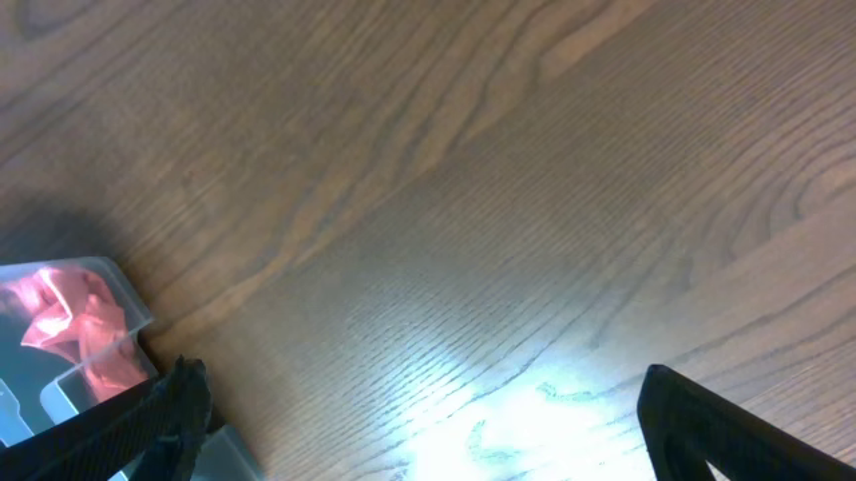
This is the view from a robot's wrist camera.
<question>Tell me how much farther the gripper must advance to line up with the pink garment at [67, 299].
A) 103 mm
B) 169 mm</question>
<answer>B</answer>
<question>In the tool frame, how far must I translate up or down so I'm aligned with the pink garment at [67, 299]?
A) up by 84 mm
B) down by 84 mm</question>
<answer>B</answer>
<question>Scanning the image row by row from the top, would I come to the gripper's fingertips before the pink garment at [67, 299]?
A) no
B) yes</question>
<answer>A</answer>
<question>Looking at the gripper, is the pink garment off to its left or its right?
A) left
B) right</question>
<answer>A</answer>
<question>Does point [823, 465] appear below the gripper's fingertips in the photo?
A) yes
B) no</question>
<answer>A</answer>
